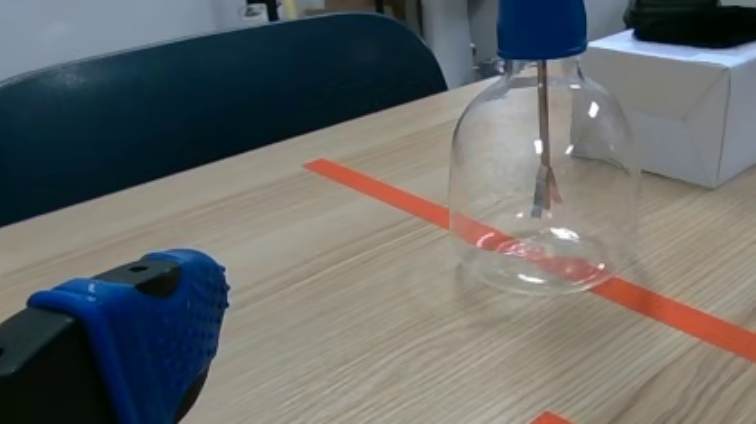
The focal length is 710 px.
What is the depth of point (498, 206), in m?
0.323
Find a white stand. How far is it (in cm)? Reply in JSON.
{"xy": [444, 4], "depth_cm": 232.1}
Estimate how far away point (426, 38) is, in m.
2.420
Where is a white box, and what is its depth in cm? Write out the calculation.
Location: (709, 112)
Edge pixels: (711, 51), (722, 181)
Apparent span = √((722 - 711)² + (181 - 51)²) = 130 px
Physical span ≈ 7.9 cm
Depth = focal length × physical span / apparent span = 710 × 7.9 / 130 = 43.1 cm
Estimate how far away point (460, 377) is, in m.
0.292
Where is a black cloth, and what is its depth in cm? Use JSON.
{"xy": [720, 26], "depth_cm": 46.8}
